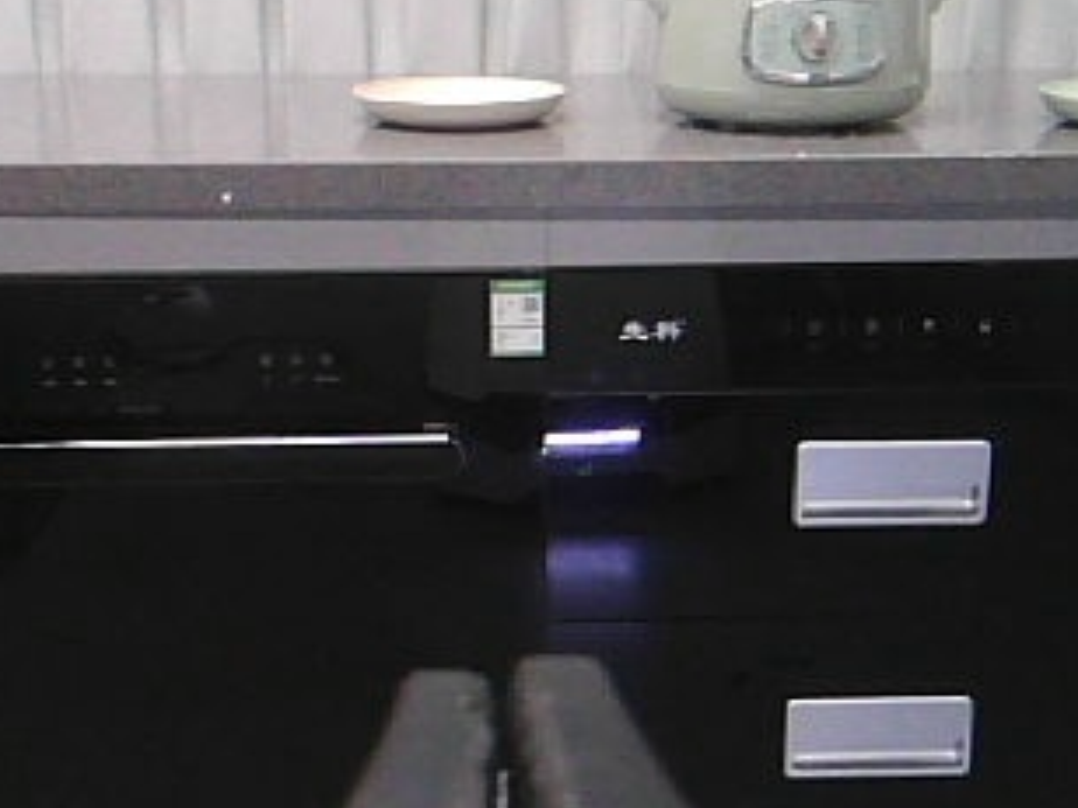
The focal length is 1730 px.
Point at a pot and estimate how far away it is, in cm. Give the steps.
Location: (796, 50)
Edge pixels: (660, 52), (930, 48)
Span in the image = sqrt((930 - 660)**2 + (52 - 48)**2) = 270 px
Actual span ~ 22.8 cm
Distance = focal length * actual span / span in the image = 1730 * 22.8 / 270 = 146.1 cm
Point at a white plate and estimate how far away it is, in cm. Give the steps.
Location: (421, 103)
Edge pixels: (362, 103), (558, 103)
Span in the image = 558 - 362 = 196 px
Actual span ~ 17.2 cm
Distance = focal length * actual span / span in the image = 1730 * 17.2 / 196 = 151.8 cm
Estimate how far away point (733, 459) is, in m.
1.44
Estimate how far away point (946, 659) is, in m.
1.50
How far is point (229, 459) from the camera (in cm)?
141.3
